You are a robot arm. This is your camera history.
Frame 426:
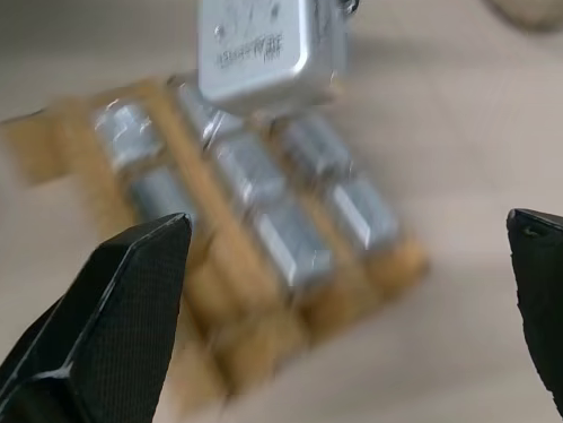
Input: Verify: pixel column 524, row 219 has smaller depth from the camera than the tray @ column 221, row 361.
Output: yep
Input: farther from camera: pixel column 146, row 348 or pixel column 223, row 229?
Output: pixel column 223, row 229
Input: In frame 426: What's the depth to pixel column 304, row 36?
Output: about 11.0 cm
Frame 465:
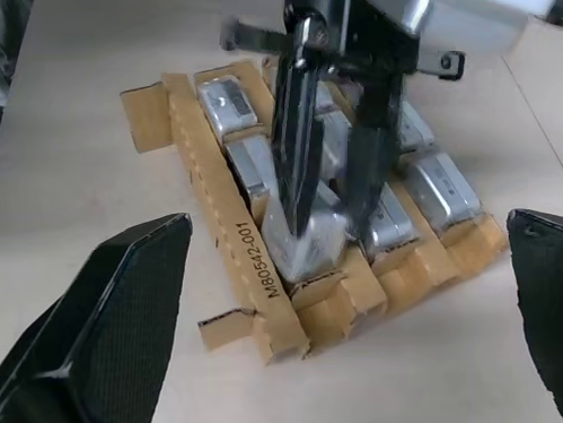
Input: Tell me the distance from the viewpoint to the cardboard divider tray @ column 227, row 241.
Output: about 22.2 cm
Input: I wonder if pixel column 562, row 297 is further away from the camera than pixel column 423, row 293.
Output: nope
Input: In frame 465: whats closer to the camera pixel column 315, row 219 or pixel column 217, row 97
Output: pixel column 315, row 219
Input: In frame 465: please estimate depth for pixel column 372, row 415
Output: about 21.6 cm
